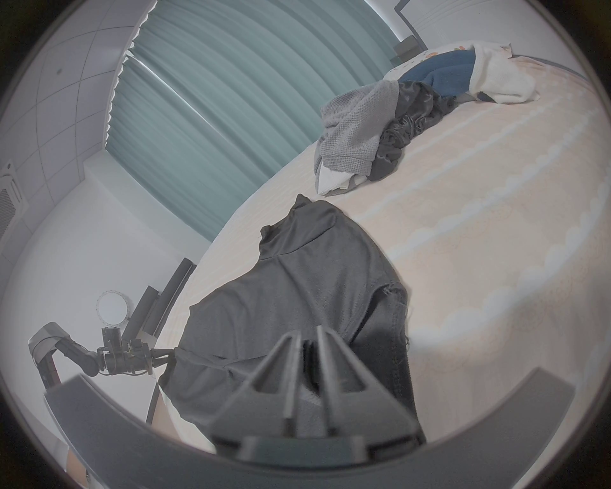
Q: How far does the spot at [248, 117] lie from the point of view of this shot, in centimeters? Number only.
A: 118.3
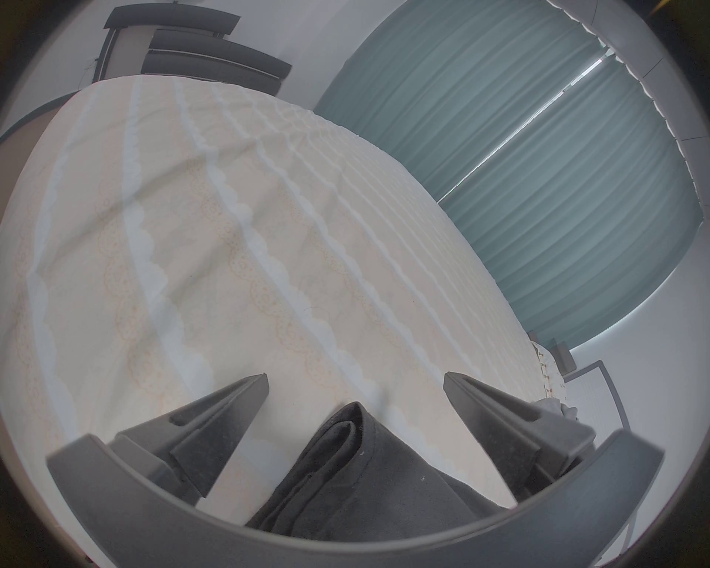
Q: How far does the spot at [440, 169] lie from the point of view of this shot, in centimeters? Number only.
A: 124.0
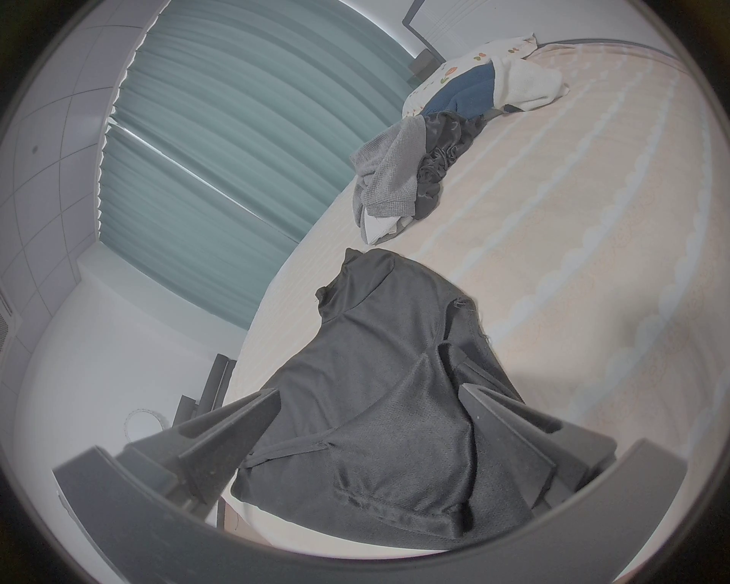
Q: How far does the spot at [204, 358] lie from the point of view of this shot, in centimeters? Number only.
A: 188.2
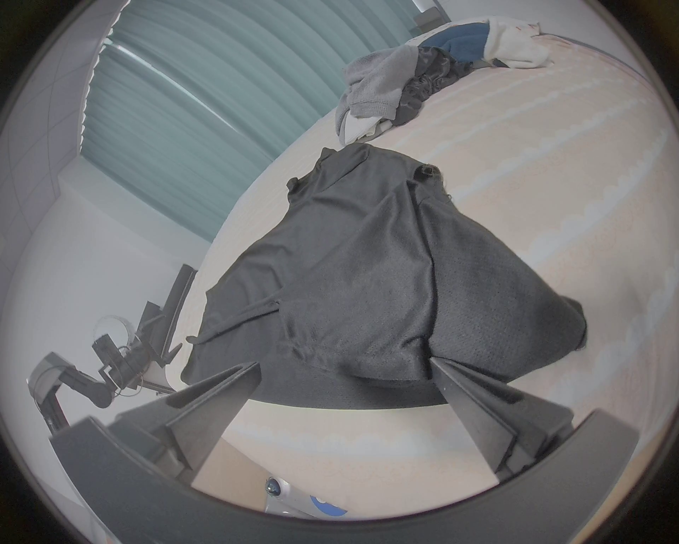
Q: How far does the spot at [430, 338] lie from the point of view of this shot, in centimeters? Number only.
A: 9.7
